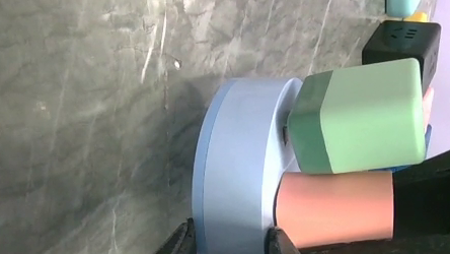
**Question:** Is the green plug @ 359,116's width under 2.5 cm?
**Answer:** No.

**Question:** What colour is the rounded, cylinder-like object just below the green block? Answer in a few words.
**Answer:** Pinkish orange

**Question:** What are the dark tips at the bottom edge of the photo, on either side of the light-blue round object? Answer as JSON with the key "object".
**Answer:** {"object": "gripper fingers"}

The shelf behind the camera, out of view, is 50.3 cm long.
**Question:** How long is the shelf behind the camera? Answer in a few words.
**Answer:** 50.3 cm

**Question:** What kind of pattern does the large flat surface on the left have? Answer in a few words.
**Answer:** Marbled, with pale streaks

